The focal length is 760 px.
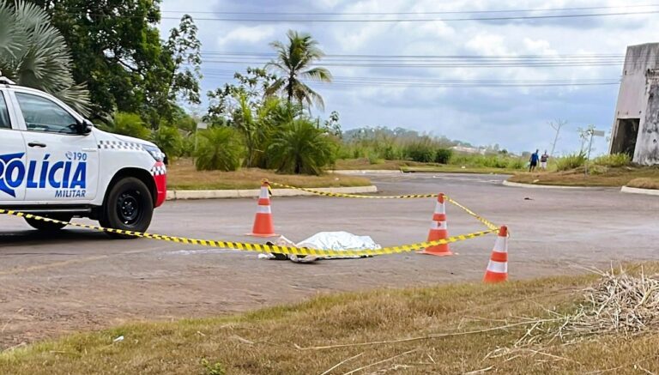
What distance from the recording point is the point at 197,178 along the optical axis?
22891mm

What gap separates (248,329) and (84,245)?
5.55 metres

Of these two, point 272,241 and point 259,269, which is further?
point 272,241

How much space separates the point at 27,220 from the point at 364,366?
827cm

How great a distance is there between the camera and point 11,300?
646cm

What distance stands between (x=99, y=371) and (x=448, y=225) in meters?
11.1

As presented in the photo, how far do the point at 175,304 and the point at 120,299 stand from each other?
1.62 ft

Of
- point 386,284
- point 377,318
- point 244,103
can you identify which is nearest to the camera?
point 377,318

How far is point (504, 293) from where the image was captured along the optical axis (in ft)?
20.2

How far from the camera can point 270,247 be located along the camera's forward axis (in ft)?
28.6

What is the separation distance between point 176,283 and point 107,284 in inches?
25.7

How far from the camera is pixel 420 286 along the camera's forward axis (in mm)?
7516

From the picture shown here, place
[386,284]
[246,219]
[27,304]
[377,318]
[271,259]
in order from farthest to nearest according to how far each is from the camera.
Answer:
1. [246,219]
2. [271,259]
3. [386,284]
4. [27,304]
5. [377,318]

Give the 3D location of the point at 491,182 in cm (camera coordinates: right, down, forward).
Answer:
(800, -25, 3781)

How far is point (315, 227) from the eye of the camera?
13141mm

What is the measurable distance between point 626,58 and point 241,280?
3603cm

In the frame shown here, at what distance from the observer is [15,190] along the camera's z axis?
9.41m

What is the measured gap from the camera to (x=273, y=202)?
19609 mm

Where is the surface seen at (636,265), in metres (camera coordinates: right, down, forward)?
(2.87, 0.73, 7.16)

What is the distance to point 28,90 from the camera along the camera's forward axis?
9.91 metres

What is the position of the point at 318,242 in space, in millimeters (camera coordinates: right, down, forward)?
(-134, 688, 9578)

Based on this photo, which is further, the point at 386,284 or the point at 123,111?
the point at 123,111
